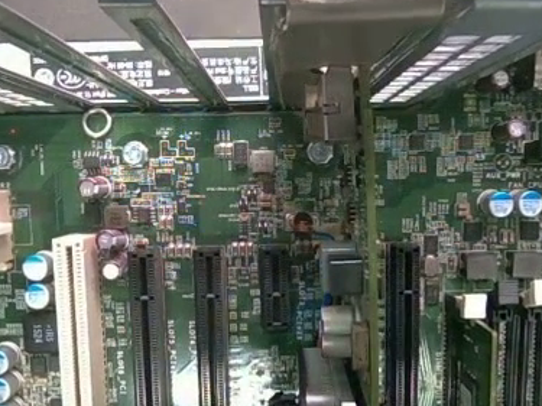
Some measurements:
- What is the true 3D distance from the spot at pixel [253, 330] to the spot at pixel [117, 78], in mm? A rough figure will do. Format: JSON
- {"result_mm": 91}
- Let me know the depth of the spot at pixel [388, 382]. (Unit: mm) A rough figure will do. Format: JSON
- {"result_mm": 181}
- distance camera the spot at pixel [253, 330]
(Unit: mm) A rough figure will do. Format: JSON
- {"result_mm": 184}
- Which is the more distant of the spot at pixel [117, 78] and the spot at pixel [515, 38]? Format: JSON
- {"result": "spot at pixel [117, 78]"}
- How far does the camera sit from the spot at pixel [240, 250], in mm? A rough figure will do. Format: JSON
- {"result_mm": 183}
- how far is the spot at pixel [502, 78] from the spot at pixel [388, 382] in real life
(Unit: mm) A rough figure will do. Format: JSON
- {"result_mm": 101}
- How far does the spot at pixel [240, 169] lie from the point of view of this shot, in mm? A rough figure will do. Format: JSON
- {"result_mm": 183}
